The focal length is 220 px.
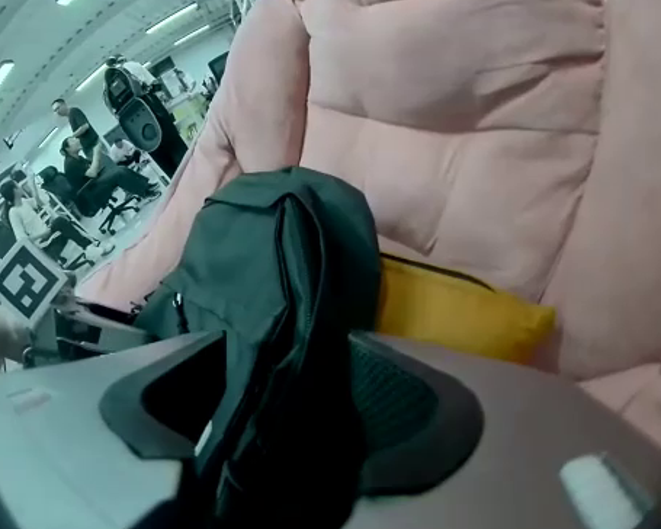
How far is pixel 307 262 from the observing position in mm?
140

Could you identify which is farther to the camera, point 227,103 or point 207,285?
point 227,103

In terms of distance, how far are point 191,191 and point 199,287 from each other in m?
0.19

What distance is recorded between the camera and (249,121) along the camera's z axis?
26.9 centimetres

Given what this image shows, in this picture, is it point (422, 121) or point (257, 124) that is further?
point (257, 124)

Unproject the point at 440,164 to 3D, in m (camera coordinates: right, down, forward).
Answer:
(0.116, -0.096, 0.206)

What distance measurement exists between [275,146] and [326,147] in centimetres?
8.1

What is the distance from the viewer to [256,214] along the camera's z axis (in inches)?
6.89

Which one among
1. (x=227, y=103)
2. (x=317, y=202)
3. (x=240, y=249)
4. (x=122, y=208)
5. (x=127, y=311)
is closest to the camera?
(x=317, y=202)

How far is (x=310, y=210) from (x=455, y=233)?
149 millimetres

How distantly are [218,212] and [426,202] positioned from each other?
0.716 feet

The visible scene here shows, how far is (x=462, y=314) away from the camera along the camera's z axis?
6.30 inches

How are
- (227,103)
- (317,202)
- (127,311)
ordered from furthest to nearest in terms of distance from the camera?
(227,103) → (127,311) → (317,202)

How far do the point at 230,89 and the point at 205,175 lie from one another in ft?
0.48

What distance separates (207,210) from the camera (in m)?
0.21

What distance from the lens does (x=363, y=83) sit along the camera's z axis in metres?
0.20

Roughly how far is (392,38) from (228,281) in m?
0.28

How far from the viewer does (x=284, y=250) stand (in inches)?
5.91

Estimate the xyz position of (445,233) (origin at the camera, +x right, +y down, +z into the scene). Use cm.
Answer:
(11.7, -2.8, 21.8)

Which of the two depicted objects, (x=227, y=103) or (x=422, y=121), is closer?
(x=422, y=121)

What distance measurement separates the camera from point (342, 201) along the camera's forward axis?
16.3cm

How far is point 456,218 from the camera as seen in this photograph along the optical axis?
0.673 ft

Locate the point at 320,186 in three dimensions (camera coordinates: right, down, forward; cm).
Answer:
(-0.7, -6.2, 16.9)
